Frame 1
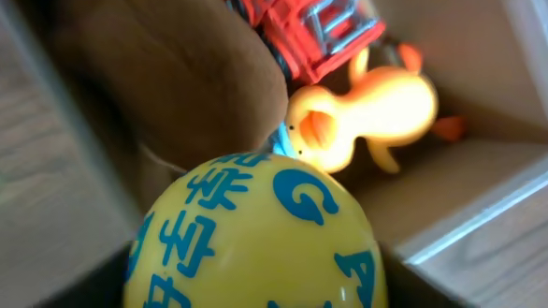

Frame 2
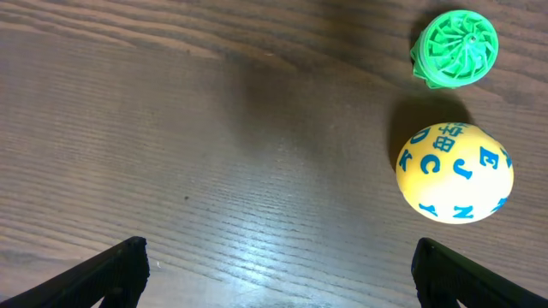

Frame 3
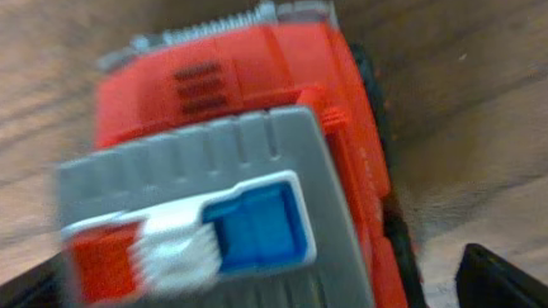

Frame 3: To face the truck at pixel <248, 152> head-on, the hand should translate 0.4 cm to the left and 4.2 cm up.
